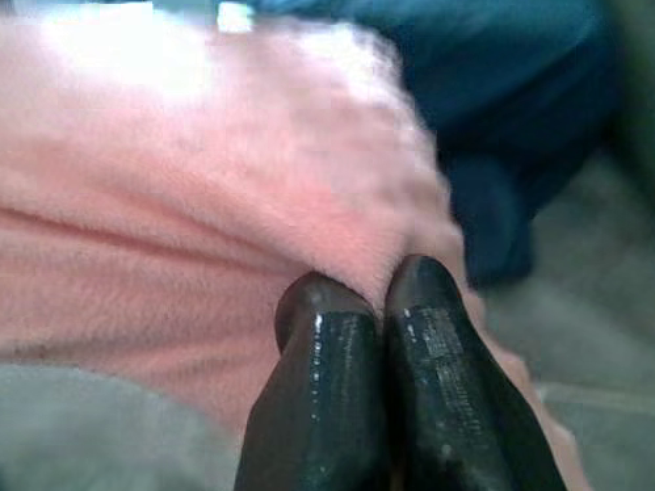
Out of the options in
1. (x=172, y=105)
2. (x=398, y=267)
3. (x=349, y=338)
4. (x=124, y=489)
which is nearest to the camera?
(x=349, y=338)

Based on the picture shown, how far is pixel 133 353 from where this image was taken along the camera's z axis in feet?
0.344

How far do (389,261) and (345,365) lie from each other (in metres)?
0.029

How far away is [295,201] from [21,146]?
0.066m

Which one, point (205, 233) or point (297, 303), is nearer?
point (297, 303)

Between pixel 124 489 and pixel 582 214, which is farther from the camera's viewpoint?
pixel 582 214

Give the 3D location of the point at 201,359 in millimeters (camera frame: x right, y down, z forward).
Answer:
(-25, 22, 105)

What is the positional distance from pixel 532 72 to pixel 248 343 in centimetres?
55.2

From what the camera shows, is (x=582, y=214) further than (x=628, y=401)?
Yes

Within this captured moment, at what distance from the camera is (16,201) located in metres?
0.109

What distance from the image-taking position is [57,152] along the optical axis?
0.385 ft

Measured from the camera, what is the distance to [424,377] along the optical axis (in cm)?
6.3

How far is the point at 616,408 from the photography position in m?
0.534

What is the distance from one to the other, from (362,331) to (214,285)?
1.72 inches

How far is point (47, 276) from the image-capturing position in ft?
0.346

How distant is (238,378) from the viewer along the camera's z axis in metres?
0.105

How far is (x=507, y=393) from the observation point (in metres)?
0.063

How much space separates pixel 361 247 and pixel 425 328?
0.024 m

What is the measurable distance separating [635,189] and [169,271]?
32.21 inches

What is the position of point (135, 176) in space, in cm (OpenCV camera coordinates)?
(-4.0, -1.4, 11.1)

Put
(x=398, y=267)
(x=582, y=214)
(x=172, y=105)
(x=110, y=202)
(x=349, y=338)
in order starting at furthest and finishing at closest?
(x=582, y=214) → (x=172, y=105) → (x=110, y=202) → (x=398, y=267) → (x=349, y=338)

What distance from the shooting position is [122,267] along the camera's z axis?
0.343 ft

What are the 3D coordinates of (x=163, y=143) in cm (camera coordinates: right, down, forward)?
(-3.6, -2.3, 11.9)
